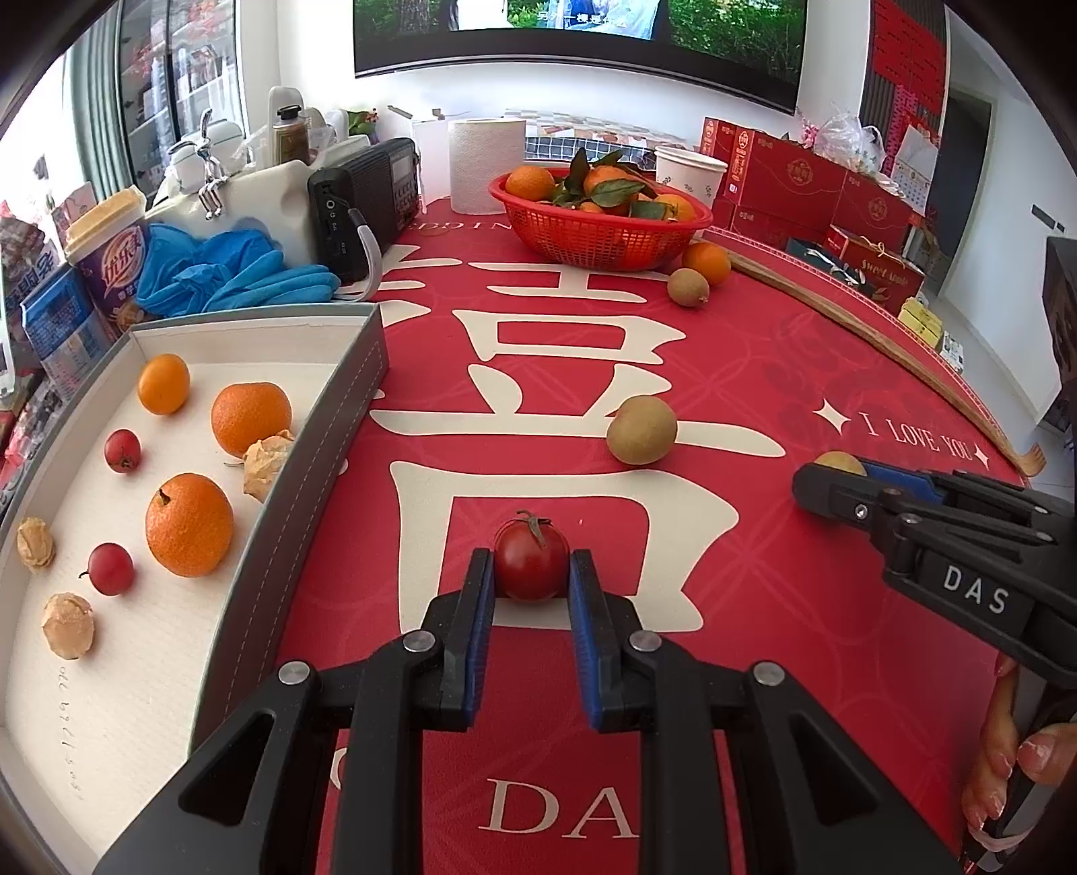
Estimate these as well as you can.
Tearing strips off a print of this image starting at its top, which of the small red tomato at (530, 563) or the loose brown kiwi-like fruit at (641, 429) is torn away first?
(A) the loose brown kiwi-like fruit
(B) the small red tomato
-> A
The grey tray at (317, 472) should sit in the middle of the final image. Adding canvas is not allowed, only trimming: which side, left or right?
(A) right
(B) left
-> A
